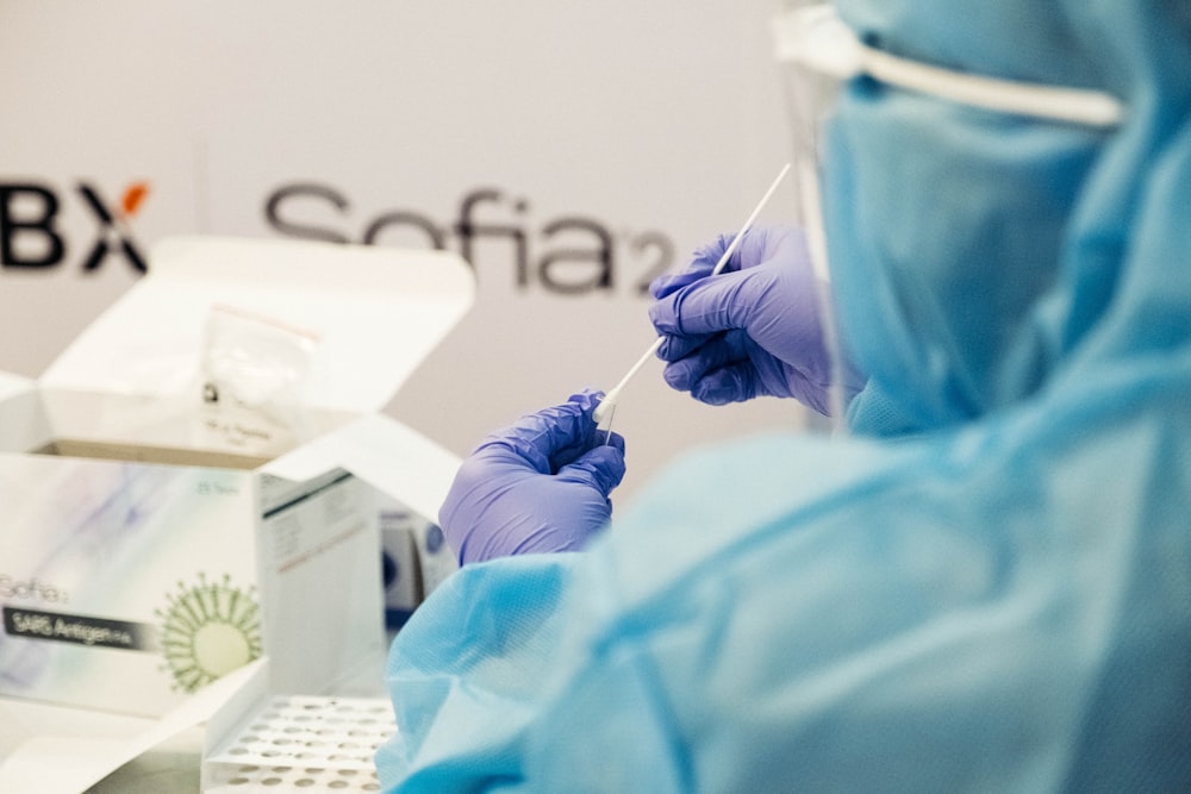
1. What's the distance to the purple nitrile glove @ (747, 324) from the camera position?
816mm
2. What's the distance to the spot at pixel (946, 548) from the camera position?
498mm
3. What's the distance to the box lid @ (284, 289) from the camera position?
945mm
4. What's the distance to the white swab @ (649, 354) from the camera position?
815mm
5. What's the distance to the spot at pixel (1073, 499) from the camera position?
494mm
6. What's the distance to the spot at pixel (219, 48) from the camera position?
1224mm
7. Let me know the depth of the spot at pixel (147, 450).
900mm
